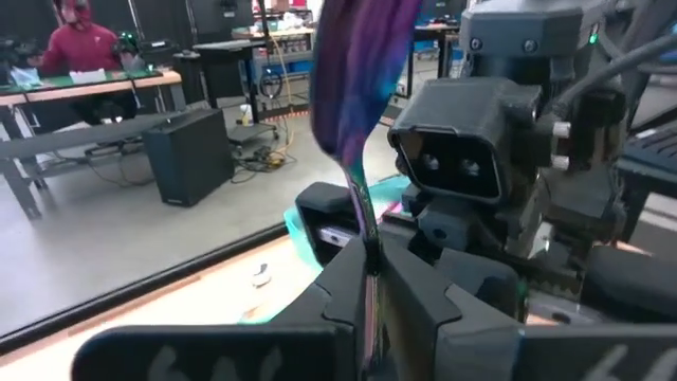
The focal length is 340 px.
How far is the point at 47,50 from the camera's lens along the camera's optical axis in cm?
242.7

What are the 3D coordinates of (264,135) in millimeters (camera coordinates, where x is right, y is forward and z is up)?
(-826, 3698, 621)

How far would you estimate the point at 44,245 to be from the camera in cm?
212.1

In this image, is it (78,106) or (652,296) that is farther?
(78,106)

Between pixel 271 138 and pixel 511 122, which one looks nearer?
pixel 511 122

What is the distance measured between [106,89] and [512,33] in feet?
9.250

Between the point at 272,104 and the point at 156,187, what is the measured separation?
6.074ft

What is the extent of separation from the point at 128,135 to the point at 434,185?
9.339 feet

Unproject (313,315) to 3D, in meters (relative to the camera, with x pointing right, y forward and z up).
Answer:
(-0.005, 0.061, -0.022)

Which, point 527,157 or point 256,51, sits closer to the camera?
point 527,157

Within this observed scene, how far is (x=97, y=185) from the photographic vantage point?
282.6 centimetres

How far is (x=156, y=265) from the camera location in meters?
1.891

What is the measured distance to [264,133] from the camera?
12.220 feet

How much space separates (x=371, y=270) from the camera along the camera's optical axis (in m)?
0.098

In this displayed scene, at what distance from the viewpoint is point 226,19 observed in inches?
120.11

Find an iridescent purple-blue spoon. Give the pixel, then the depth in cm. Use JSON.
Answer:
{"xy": [360, 64], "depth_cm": 8.1}

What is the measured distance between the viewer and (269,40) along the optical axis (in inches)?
127.86

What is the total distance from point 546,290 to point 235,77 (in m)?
3.871
